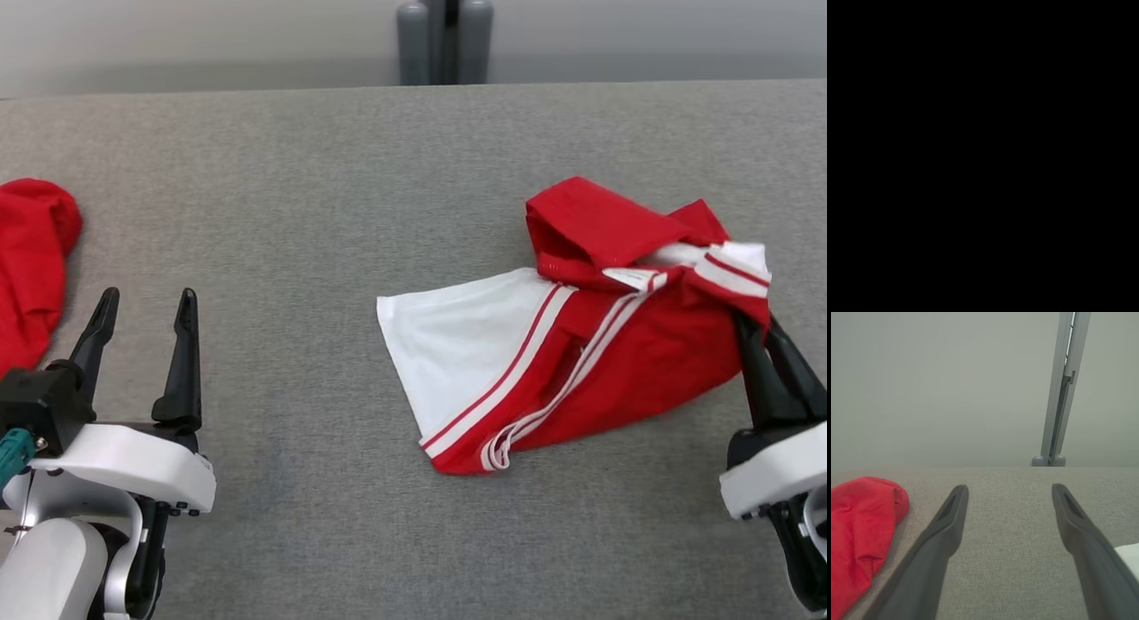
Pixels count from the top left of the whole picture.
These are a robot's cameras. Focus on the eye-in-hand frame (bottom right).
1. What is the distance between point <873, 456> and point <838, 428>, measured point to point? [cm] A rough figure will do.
12 cm
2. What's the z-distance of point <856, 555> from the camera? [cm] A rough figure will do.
21 cm
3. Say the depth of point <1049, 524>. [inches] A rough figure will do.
11 in
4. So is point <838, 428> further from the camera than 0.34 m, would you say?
yes
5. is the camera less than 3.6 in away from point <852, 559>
no
